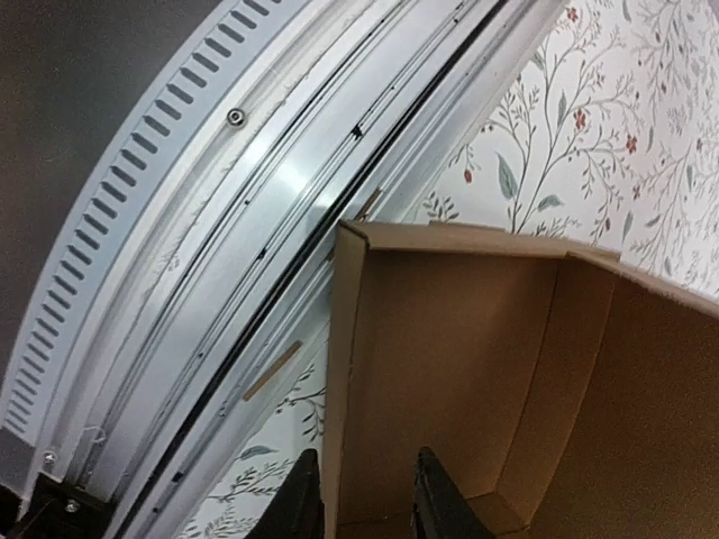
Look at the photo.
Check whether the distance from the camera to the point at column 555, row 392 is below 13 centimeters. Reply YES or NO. NO
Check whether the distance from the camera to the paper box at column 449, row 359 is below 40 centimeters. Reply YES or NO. YES
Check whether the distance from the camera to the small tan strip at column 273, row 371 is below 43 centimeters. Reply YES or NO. YES
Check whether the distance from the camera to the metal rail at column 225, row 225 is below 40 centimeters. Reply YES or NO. YES
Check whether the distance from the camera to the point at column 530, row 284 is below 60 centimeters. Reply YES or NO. YES
